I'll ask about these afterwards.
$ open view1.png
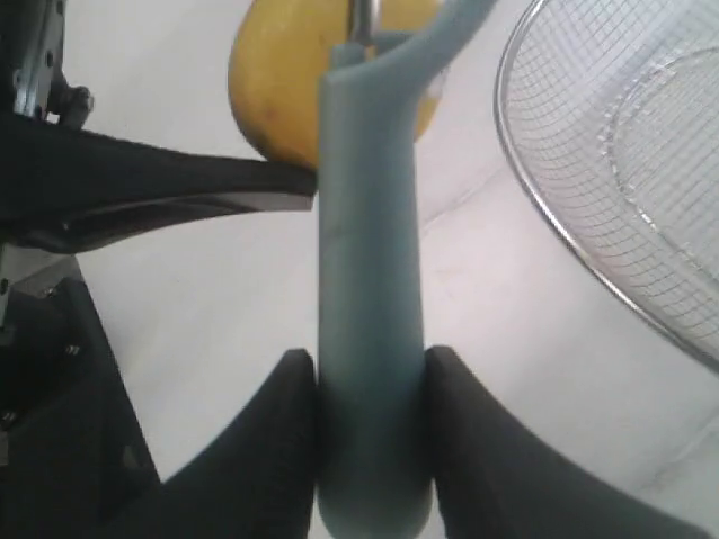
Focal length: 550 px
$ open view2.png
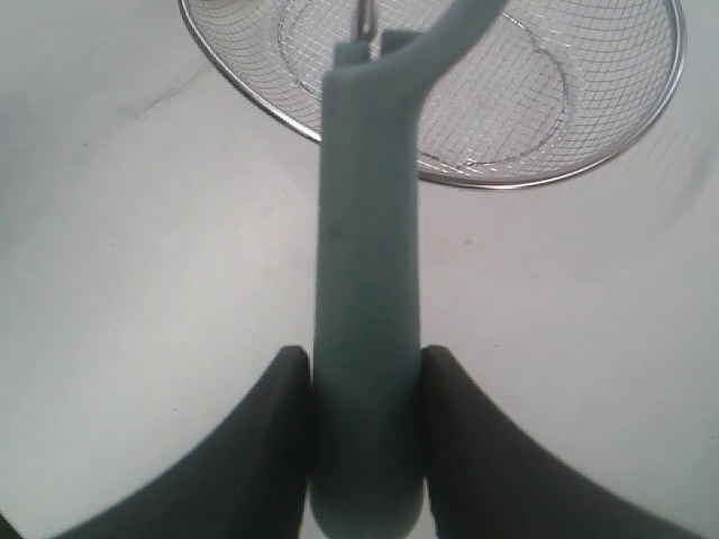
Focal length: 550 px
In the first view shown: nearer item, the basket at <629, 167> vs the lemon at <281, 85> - The lemon
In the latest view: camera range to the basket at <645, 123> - 10.6 in
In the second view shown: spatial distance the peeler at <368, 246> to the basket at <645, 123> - 8.7 in
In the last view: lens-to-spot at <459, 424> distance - 3.3 in
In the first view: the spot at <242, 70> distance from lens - 5.2 in
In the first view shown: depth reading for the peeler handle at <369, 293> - 4.0 in
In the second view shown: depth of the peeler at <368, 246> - 4.2 in
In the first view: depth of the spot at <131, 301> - 17.2 in
